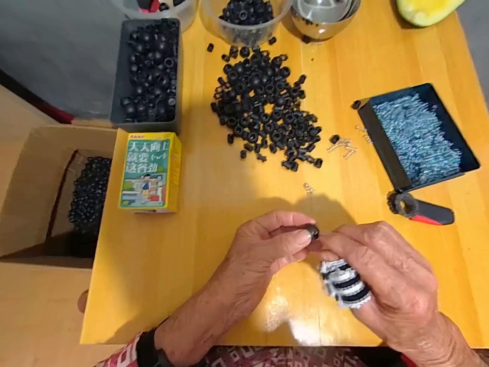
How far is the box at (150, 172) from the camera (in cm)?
31.5
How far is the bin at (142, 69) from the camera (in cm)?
34.9
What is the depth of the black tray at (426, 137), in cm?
34.2
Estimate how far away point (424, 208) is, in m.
0.309
